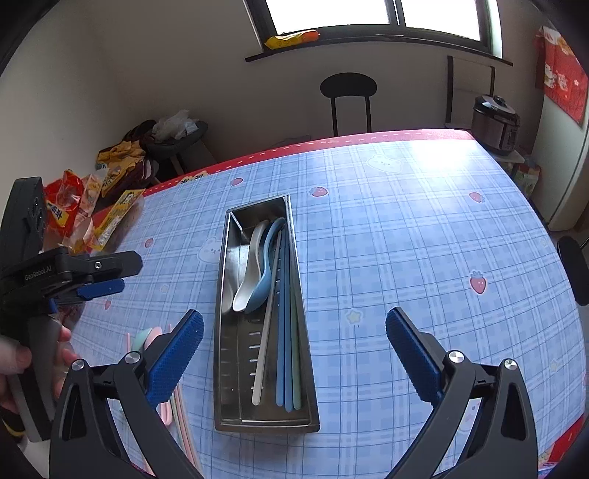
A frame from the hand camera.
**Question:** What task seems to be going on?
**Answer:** Spoons and chopsticks seem to be being sorted into a metal tray.

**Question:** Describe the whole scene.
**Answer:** A table with a blue checked cover and strawberry designs holds a metal tray of spoons and chopsticks, with more utensils lying to its left. Black gripper jaws with blue pads reach in from the bottom, and a hand holds another black device at the left. Behind the table are dark seats, colourful packets, a pot-like appliance and a window.

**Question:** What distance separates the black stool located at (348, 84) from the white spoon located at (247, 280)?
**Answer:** About 92.1 cm.

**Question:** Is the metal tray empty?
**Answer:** No, it has spoons and chopsticks in it.

